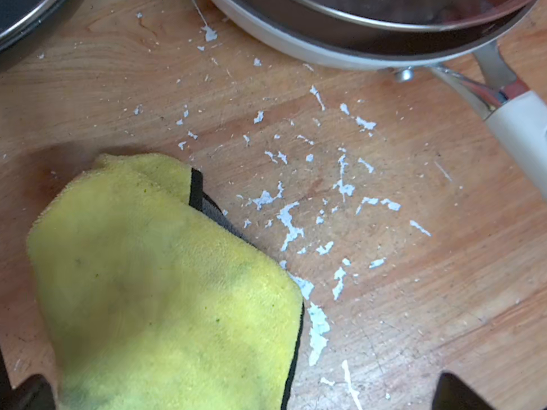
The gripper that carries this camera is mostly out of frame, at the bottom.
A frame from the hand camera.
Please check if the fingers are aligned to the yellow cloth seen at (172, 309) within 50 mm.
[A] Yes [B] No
[B]
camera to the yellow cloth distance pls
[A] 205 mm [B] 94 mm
[A]
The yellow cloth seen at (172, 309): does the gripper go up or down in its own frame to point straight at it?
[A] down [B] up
[A]
